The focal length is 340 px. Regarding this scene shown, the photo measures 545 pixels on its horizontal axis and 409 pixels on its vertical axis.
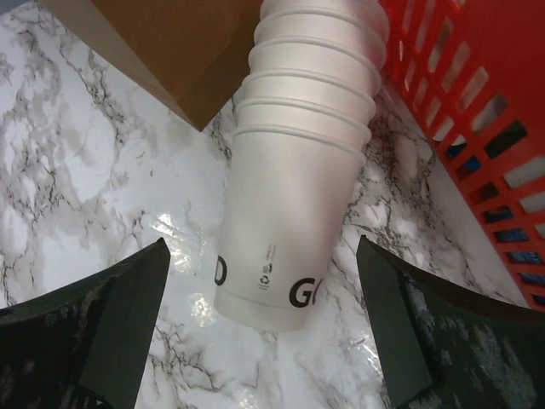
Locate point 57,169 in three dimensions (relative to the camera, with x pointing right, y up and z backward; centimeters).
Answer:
(-18.8, 3.2, -28.6)

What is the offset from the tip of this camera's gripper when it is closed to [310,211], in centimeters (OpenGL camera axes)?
(2.5, 1.7, -3.2)

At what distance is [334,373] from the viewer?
234 mm

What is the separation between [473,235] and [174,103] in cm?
23.3

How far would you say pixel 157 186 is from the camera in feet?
0.898

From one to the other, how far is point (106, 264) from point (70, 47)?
0.676 ft

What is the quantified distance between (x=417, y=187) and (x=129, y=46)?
0.210m

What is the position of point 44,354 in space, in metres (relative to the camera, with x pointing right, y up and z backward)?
(-0.049, -0.031, -0.070)

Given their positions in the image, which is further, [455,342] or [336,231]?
[336,231]

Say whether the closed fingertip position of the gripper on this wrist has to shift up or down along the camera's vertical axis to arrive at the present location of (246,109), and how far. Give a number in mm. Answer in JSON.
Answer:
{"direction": "up", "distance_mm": 76}

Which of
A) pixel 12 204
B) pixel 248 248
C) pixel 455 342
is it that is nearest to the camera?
pixel 455 342

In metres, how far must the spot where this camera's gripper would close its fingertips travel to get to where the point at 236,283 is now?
0.047

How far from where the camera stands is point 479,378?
6.3 cm

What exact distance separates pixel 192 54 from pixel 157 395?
240mm

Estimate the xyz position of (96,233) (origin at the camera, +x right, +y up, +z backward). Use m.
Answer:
(-0.146, -0.022, -0.272)

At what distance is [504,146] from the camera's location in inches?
6.39

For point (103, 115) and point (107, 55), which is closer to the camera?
point (107, 55)

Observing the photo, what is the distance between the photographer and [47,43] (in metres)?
0.311

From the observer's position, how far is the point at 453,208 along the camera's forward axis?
245mm

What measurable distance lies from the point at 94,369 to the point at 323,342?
0.590 feet

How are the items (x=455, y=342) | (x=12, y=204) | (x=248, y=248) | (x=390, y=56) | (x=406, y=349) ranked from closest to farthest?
1. (x=455, y=342)
2. (x=406, y=349)
3. (x=248, y=248)
4. (x=390, y=56)
5. (x=12, y=204)

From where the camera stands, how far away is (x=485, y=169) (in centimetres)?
18.7

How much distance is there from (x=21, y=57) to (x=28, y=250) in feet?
0.601

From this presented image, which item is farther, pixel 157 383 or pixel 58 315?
pixel 157 383

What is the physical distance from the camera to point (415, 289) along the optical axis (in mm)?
90

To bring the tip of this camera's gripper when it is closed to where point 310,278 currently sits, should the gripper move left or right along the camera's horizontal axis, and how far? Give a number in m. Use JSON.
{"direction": "right", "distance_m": 0.026}

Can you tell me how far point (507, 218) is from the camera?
192 mm
